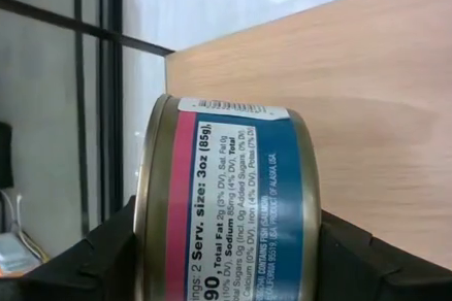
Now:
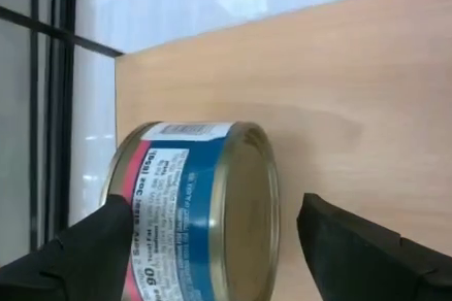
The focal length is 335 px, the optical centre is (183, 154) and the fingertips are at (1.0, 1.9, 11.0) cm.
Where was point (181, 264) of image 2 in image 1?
[263, 268]
